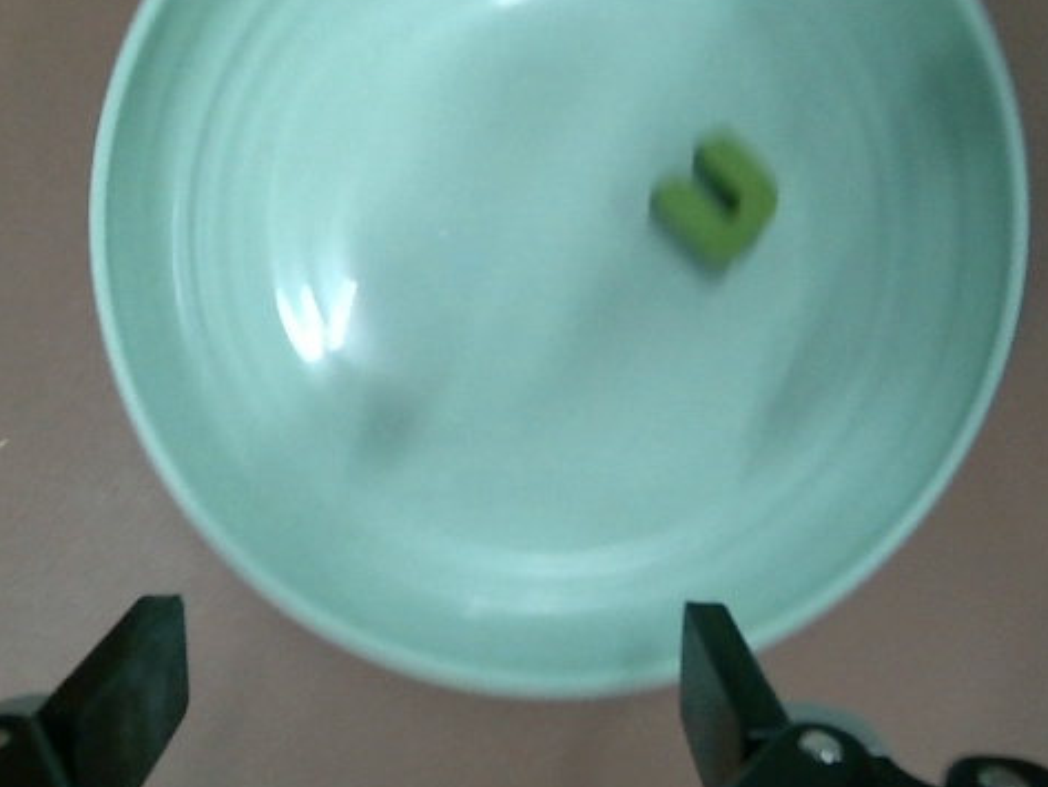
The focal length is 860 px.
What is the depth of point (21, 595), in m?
0.215
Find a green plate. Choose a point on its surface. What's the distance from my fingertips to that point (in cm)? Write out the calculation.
Where the fingertips would meet: at (440, 621), depth ≈ 16.4 cm
Green plate: at (340, 107), depth ≈ 19.4 cm
Forward = object depth − fingertip depth = 19.4 − 16.4 = 3.0 cm
Right of the fingertips ≈ -2.5 cm
Down from the fingertips ≈ -10.6 cm
Total distance = √(forward² + right² + down²) = √(3.0² + (-2.5)² + (-10.6)²) = 11.3 cm
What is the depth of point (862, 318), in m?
0.202
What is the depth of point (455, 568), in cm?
20.1
